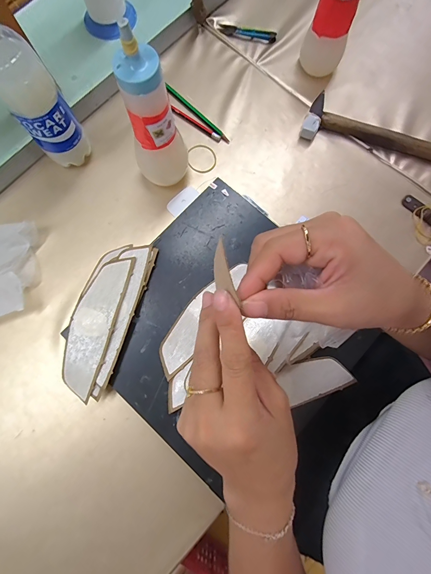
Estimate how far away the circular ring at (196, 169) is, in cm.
45.4
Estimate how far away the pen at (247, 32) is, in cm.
49.8
